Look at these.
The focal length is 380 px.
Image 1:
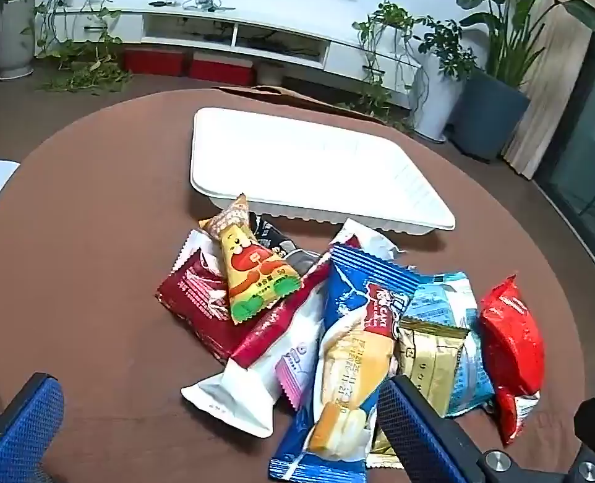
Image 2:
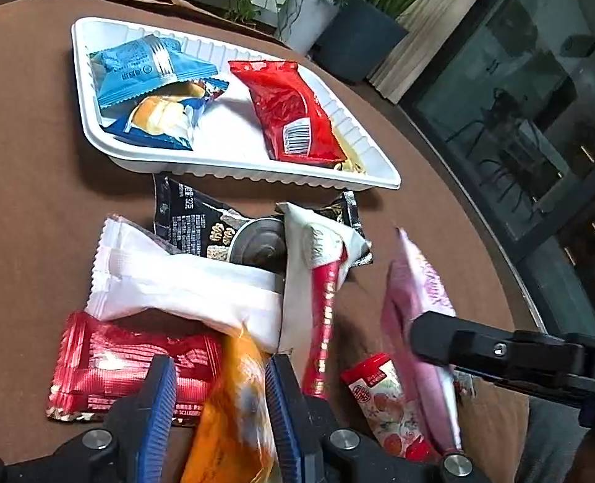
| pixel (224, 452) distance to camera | 0.123 meters |
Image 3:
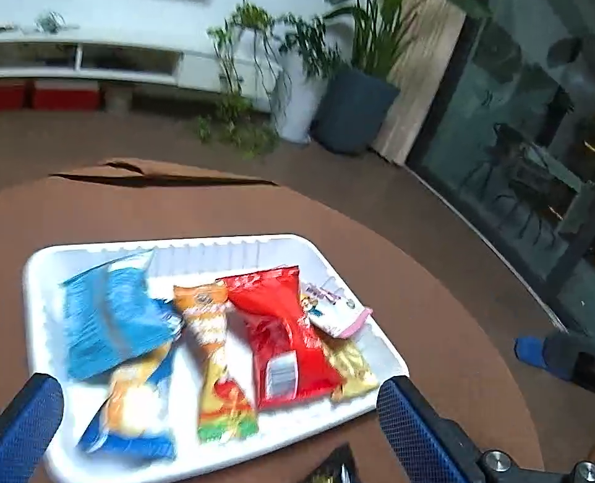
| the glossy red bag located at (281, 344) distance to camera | 0.270 meters |
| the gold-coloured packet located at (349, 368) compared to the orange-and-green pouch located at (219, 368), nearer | the orange-and-green pouch |
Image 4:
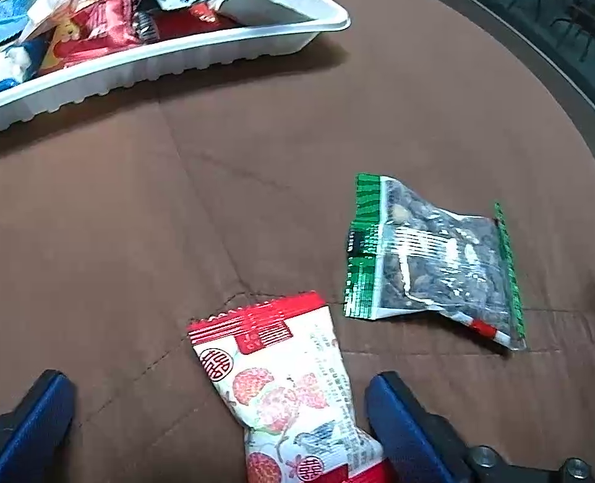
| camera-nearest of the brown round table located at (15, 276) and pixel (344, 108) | the brown round table located at (15, 276) |
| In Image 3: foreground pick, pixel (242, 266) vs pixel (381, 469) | pixel (381, 469) |
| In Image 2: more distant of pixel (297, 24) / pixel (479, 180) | pixel (479, 180) |
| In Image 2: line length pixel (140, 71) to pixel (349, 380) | 0.231 meters |
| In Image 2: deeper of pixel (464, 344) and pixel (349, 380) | pixel (349, 380) |
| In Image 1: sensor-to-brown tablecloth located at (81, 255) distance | 0.248 meters |
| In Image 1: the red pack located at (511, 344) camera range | 0.232 meters |
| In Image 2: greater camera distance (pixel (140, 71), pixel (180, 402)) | pixel (140, 71) |
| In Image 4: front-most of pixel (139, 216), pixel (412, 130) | pixel (139, 216) |
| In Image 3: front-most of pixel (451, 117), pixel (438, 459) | pixel (438, 459) |
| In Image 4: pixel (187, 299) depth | 0.149 meters |
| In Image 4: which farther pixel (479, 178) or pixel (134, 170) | pixel (479, 178) |
